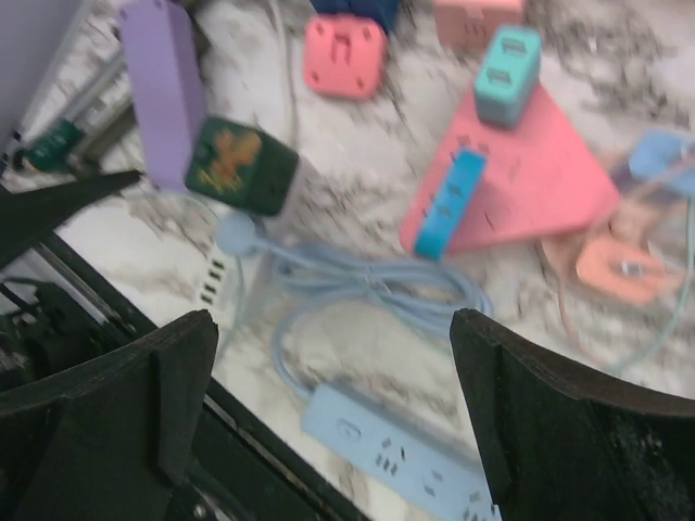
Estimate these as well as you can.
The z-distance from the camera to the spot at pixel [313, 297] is 336 mm.
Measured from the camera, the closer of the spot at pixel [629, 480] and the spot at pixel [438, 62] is the spot at pixel [629, 480].
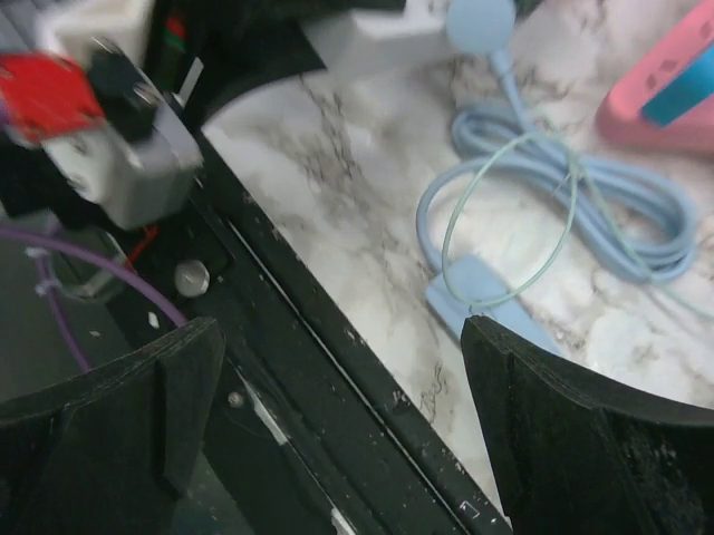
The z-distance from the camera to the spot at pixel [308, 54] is 224 mm.
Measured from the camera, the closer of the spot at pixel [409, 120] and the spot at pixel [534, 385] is the spot at pixel [534, 385].
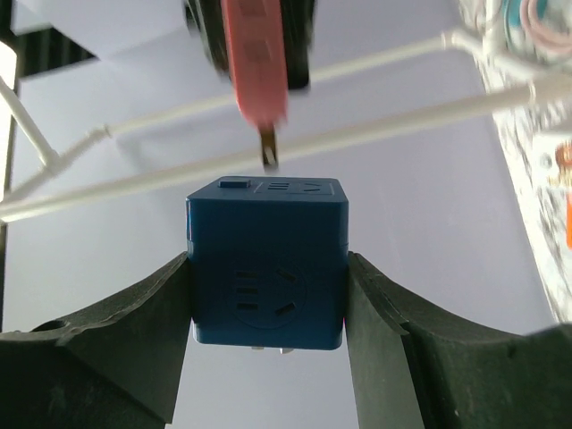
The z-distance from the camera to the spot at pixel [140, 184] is 525 mm.
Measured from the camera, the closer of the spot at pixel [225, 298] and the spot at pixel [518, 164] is the spot at pixel [225, 298].
